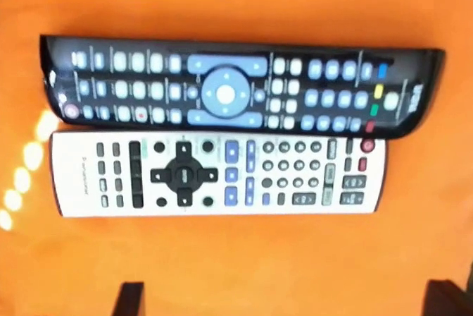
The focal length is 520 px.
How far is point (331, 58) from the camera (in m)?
0.271
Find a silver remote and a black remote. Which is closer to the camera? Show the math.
Silver remote: pixel (222, 172), depth: about 30.9 cm
Black remote: pixel (228, 92), depth: about 27.9 cm
Depths: 27.9 < 30.9
Closer: black remote
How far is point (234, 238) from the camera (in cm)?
33.5
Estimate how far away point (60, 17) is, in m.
0.284
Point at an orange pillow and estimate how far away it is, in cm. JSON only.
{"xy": [248, 271], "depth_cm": 34.7}
